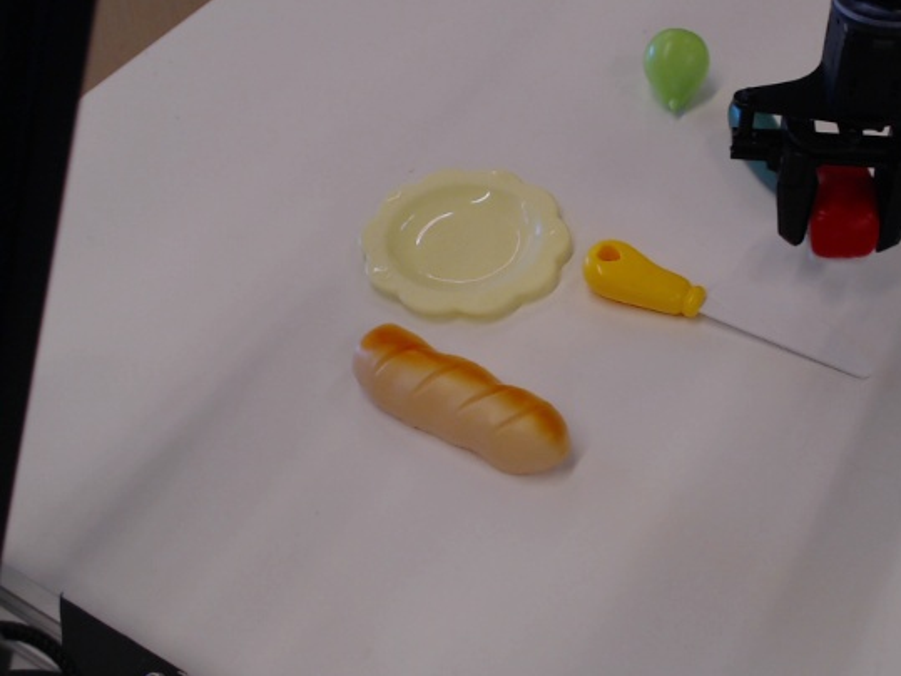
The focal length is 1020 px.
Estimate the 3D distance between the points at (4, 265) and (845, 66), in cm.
32.4
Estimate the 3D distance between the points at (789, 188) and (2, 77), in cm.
34.7
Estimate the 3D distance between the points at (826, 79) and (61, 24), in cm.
34.6
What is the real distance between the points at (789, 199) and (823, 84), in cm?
4.9
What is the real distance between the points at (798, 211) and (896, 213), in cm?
4.1
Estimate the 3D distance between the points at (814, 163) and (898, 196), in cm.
3.8
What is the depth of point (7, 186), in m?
0.14
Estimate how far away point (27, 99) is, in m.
0.13
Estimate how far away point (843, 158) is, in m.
0.42
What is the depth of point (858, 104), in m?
0.40
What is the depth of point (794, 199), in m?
0.43
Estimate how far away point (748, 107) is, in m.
0.41
